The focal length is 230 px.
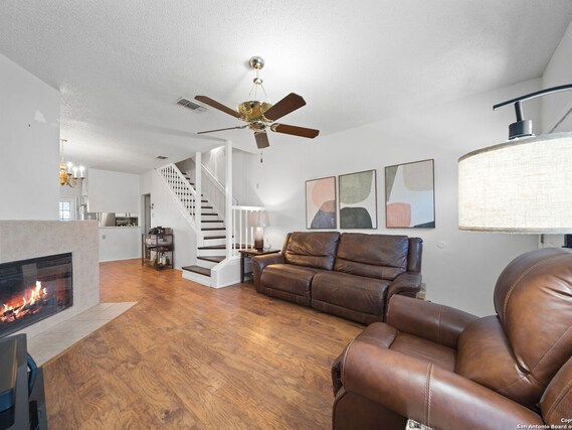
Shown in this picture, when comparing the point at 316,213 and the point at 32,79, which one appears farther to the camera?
the point at 316,213

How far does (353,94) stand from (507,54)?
51.9 inches

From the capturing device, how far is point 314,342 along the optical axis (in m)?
2.17

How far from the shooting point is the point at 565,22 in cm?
171

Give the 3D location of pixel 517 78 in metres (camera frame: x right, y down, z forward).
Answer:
(2.37, -1.41, 2.39)

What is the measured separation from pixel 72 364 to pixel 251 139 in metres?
3.68

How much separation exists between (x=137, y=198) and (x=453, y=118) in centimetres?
792

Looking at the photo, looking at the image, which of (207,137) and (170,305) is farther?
(207,137)

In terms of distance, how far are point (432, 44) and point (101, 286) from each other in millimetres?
5643

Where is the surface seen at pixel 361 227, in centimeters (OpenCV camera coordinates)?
(116, 19, 354)

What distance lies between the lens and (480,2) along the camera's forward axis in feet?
5.04

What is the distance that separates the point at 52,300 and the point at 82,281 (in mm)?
405

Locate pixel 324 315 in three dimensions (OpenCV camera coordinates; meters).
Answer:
(0.46, 1.23, 2.79)

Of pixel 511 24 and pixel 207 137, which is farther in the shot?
pixel 207 137

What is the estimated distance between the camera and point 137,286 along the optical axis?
3999 millimetres

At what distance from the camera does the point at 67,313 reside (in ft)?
8.73

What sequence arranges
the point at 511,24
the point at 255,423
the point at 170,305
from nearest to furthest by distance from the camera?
the point at 255,423, the point at 511,24, the point at 170,305

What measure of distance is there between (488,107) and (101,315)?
5185 mm

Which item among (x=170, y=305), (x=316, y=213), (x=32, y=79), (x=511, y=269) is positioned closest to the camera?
(x=511, y=269)

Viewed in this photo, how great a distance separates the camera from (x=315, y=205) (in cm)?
403

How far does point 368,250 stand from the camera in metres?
3.08

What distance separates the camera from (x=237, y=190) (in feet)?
18.2

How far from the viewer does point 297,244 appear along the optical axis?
12.5ft
